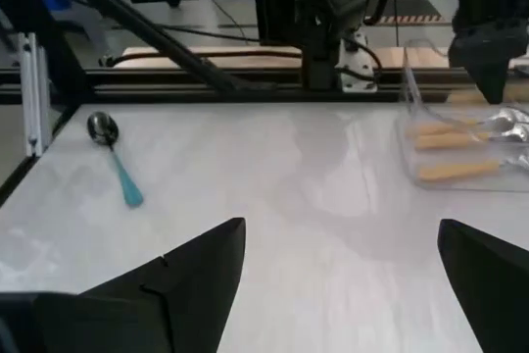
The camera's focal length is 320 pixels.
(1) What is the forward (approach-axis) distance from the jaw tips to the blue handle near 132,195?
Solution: 23.5 centimetres.
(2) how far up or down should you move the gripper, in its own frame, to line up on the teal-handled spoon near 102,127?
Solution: 2.8 centimetres down.
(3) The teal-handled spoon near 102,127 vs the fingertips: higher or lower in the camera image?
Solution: Higher.
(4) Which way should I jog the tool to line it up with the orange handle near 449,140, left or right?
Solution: Right.
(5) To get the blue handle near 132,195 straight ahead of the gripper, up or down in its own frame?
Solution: Down.
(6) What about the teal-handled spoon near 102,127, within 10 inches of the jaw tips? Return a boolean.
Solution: False
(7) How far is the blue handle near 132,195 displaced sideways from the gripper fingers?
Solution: 21.5 centimetres left.
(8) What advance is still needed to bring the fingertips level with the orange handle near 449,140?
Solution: 31.6 centimetres.
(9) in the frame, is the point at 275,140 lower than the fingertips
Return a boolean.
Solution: False.
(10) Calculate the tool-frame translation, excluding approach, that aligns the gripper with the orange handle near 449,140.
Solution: 17.0 centimetres right; 4.5 centimetres down.
